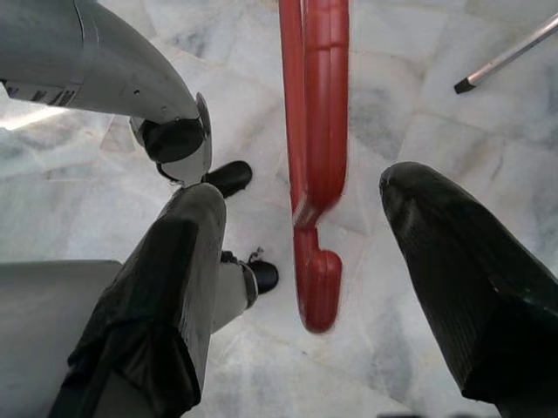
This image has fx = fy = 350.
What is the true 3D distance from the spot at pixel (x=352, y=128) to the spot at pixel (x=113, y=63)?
22.1 inches
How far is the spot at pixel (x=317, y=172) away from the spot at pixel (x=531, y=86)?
35.1 inches
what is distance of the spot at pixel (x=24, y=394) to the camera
5.8 inches
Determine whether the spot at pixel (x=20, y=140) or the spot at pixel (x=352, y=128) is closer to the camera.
the spot at pixel (x=352, y=128)
